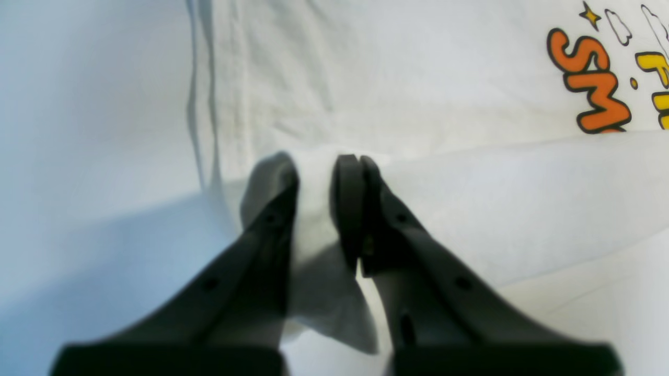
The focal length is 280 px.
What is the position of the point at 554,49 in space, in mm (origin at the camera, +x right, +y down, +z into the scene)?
(169, -112, 221)

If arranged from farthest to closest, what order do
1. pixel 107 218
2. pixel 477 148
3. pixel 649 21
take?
pixel 649 21, pixel 477 148, pixel 107 218

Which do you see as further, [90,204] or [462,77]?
[462,77]

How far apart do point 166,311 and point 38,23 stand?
20.9 centimetres

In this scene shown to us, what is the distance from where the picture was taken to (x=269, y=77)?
17.4 centimetres

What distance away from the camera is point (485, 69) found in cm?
20.5

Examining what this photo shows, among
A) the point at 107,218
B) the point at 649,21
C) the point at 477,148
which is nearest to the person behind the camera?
the point at 107,218

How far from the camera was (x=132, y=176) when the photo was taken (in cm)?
14.8

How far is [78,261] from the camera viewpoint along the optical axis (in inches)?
5.26

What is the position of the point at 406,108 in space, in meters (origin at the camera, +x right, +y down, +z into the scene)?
(0.043, -0.054, 0.186)

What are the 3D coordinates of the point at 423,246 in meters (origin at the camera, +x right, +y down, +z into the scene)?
(0.022, 0.015, 0.075)

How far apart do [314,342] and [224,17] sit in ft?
0.651

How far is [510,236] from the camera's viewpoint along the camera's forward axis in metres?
0.168

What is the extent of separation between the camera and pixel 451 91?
195 mm

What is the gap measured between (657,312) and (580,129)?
0.138m

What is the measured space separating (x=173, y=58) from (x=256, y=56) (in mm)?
48

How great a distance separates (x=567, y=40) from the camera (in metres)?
0.227

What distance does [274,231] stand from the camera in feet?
0.272

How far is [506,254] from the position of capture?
167mm

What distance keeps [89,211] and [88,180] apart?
16mm

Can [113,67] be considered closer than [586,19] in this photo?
Yes

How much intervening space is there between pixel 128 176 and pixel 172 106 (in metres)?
0.045
